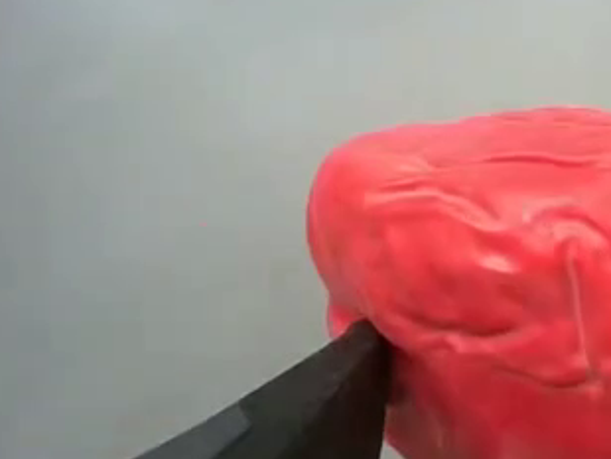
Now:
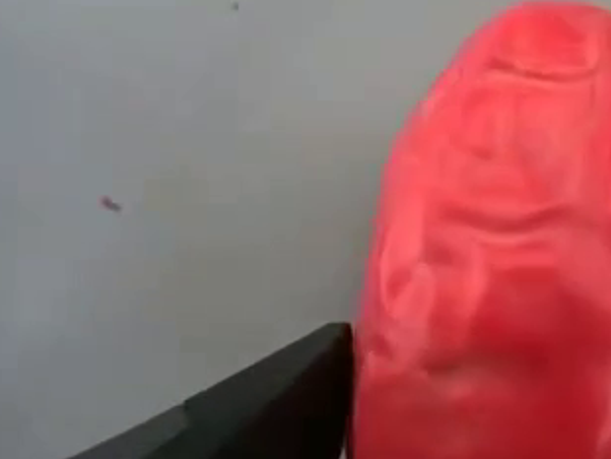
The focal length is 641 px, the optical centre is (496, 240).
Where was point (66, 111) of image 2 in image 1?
[297, 201]
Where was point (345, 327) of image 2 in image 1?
on the gripper
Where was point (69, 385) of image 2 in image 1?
[260, 353]
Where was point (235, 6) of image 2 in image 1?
hidden
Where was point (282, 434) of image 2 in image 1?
on the gripper
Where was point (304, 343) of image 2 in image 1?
on the gripper
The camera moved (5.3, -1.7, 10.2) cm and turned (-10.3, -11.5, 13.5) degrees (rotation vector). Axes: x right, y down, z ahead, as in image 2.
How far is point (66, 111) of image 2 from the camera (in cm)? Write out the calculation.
Match in image 1: (297, 201)
Lens distortion: too large to triangulate
Estimated depth: about 12.2 cm
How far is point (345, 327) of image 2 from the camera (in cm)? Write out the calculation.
Match in image 1: it moves with the camera, so can't triangulate
Estimated depth: about 10.4 cm
